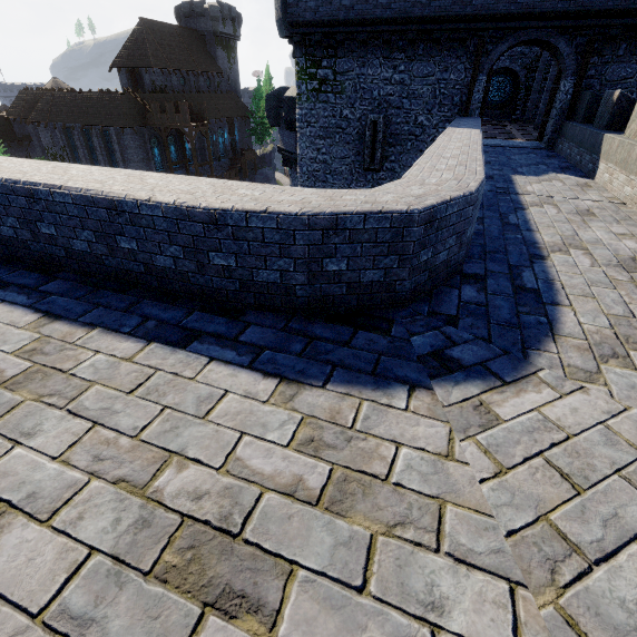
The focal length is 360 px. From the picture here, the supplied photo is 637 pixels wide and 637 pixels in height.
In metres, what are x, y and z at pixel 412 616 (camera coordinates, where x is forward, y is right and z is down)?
(1.55, 0.40, 1.27)

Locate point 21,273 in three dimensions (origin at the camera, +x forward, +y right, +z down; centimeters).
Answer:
(423, -345, -53)

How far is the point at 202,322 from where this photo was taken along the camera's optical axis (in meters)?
3.38

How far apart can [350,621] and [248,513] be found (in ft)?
2.23

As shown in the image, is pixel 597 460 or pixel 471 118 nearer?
pixel 597 460

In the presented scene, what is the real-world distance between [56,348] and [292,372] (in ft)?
6.72

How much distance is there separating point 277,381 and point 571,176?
1081 cm

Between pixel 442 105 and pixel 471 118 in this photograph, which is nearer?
pixel 471 118

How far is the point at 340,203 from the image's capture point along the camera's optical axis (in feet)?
10.5

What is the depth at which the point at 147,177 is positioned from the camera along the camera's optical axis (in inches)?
157

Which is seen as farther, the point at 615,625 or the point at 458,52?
the point at 458,52

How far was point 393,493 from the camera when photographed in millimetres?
1999

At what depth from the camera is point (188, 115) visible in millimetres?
39132

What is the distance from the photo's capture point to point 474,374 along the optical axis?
278 centimetres

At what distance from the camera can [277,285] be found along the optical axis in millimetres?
3385

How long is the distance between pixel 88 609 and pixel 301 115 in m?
19.3

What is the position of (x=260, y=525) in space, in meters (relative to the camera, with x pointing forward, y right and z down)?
(1.84, -0.29, 1.04)

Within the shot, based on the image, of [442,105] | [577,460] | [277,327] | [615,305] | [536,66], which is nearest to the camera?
[577,460]

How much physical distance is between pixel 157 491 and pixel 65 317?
235cm

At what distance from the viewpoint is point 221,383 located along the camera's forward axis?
271 cm

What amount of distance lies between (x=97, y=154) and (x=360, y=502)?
2139 inches

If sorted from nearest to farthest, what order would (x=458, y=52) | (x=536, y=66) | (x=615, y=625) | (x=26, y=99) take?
(x=615, y=625), (x=458, y=52), (x=536, y=66), (x=26, y=99)

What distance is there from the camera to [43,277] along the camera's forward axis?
4155 millimetres
